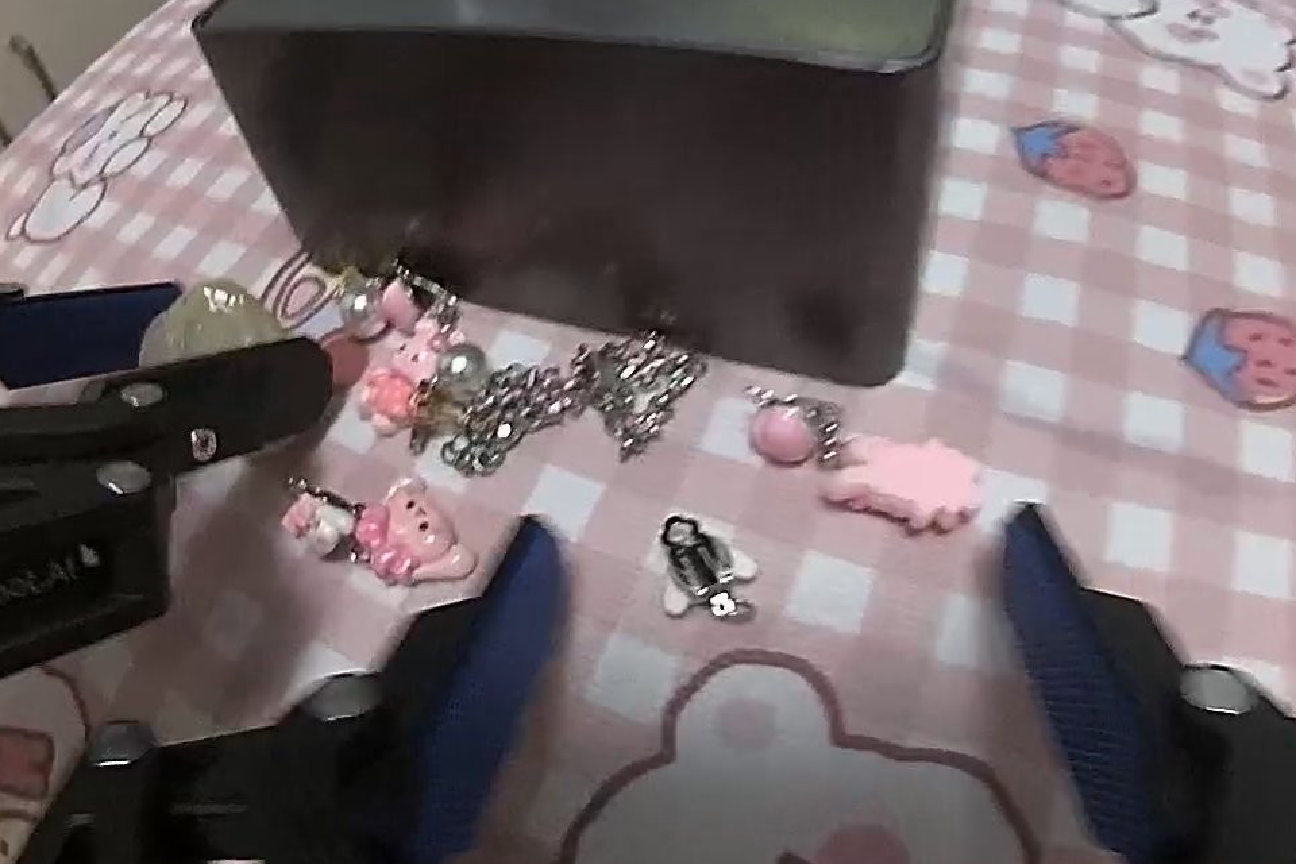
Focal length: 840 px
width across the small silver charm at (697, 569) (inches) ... 0.6
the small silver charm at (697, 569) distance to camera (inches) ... 5.2
